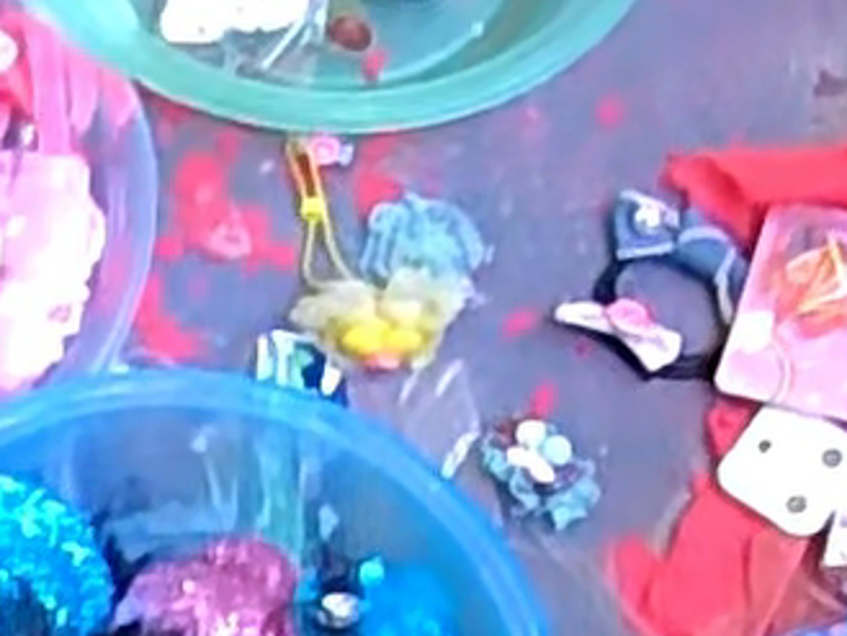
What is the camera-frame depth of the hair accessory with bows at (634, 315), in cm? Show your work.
Opposite edges: (713, 221), (636, 370)
Actual size across the view ≈ 6.0 cm
Size in pixels = √((713 - 636)² + (370 - 221)²) = 168 px
Focal length ≈ 1800 px
Depth = focal length · actual size / size in pixels = 1800 · 6.0 / 168 = 64.3 cm
